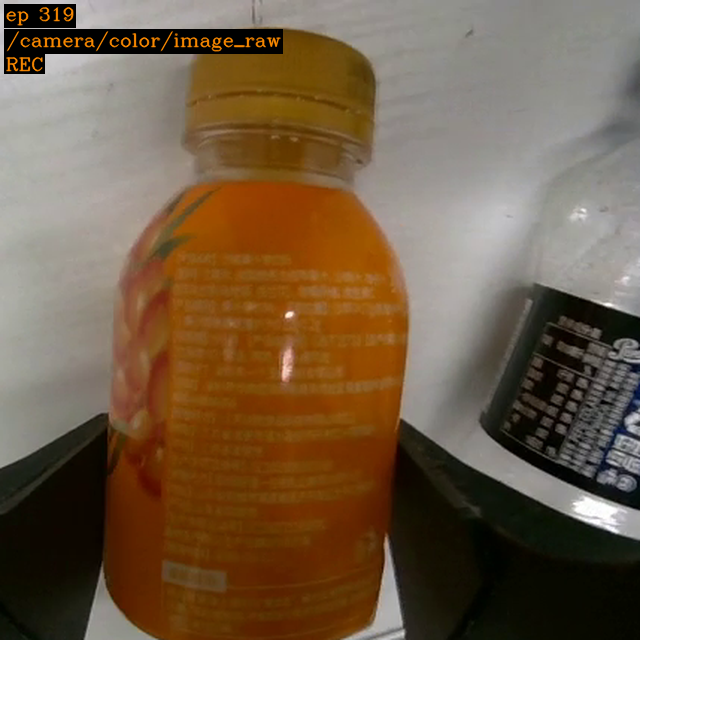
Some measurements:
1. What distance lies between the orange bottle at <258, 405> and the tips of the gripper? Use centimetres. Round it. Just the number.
5
